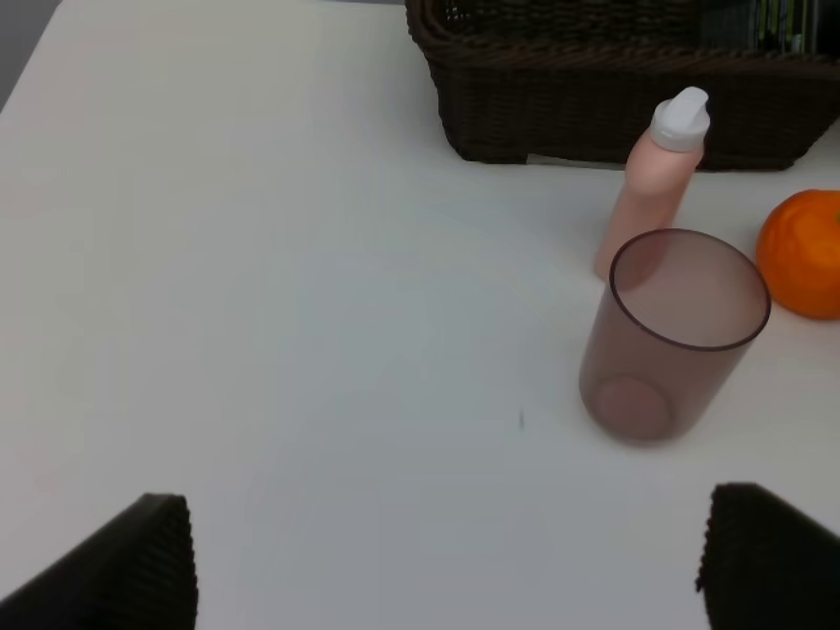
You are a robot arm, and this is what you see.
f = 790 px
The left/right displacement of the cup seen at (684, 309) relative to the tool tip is 120 mm right.
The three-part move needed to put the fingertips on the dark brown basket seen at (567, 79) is 79 mm right, 24 mm up and 371 mm forward.
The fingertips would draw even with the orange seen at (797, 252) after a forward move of 312 mm.
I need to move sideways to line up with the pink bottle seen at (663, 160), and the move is 118 mm right.
